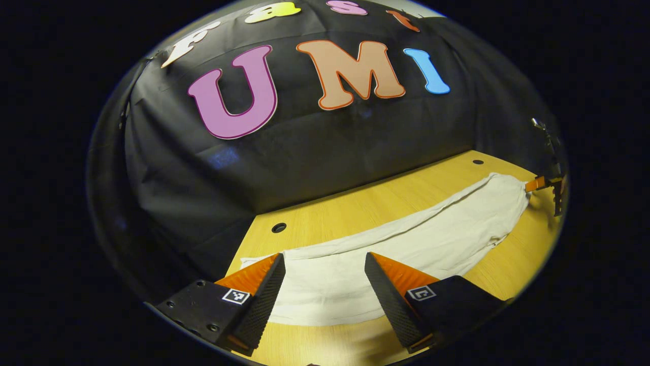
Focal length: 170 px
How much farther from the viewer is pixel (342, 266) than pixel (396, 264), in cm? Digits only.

17

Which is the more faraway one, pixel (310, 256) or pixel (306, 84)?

pixel (306, 84)

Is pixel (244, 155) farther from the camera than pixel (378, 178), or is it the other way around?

pixel (378, 178)

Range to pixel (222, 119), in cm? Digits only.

38

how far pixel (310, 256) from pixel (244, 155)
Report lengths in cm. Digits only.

39

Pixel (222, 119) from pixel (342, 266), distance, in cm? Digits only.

54

